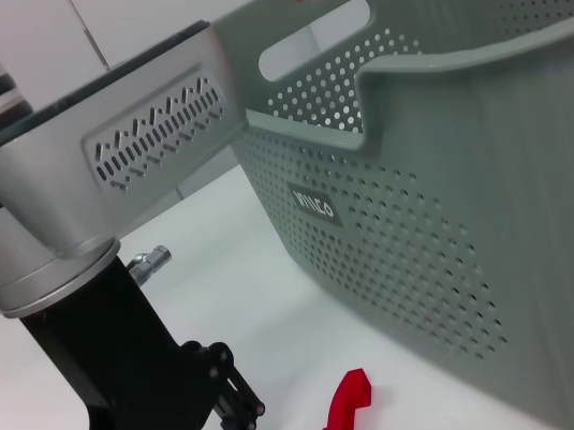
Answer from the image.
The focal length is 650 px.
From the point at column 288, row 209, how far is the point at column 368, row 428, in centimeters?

I get 15.1 centimeters.

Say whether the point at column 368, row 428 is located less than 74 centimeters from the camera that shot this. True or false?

True

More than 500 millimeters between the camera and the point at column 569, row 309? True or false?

False

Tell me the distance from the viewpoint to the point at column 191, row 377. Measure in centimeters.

The point at column 191, row 377 sits about 30.7 centimeters away.

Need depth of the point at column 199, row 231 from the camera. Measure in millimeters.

It's about 680 millimeters away.

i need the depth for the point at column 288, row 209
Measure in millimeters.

Maybe 437 millimeters.

